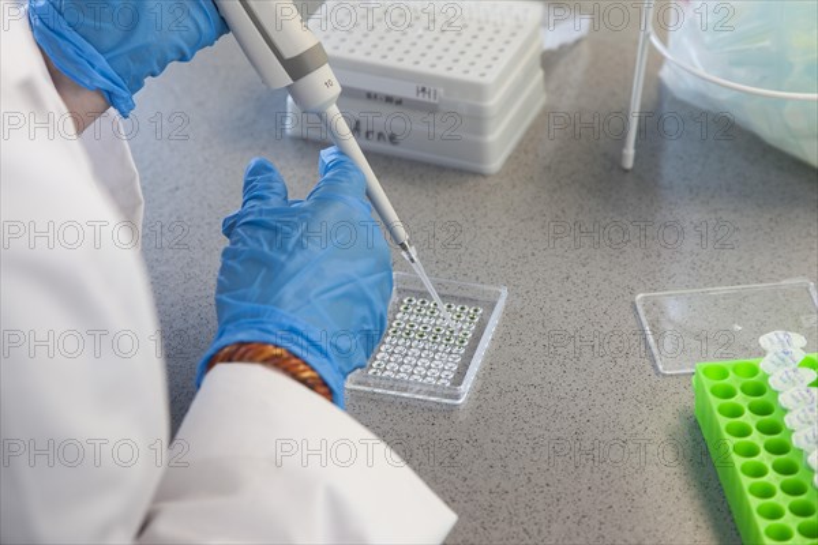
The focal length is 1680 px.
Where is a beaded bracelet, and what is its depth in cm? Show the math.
Pixel: (271, 363)
Opposite edges: (221, 349), (331, 393)
Size in pixels = sqrt((331 - 221)**2 + (393 - 349)**2) = 118 px
True size ~ 5.1 cm
Distance from the camera = focal length * true size / size in pixels = 1680 * 5.1 / 118 = 72.6 cm
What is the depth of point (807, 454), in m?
0.765
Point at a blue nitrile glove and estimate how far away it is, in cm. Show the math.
Pixel: (306, 270)
Opposite edges: (322, 153), (338, 403)
Size in pixels = sqrt((338 - 322)**2 + (403 - 153)**2) = 251 px
True size ~ 11.5 cm
Distance from the camera = focal length * true size / size in pixels = 1680 * 11.5 / 251 = 77.0 cm
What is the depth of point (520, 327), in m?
0.894
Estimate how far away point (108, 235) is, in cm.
66.5
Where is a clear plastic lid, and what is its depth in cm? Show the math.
Pixel: (723, 322)
Opposite edges: (645, 334), (817, 307)
Size in pixels = sqrt((817 - 645)**2 + (334 - 307)**2) = 174 px
True size ~ 9.2 cm
Distance from the camera = focal length * true size / size in pixels = 1680 * 9.2 / 174 = 88.8 cm
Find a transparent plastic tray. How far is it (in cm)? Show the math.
Pixel: (431, 342)
Opposite edges: (368, 391), (502, 286)
Size in pixels = sqrt((502 - 368)**2 + (391 - 286)**2) = 170 px
True size ~ 8.9 cm
Distance from the camera = focal length * true size / size in pixels = 1680 * 8.9 / 170 = 88.0 cm
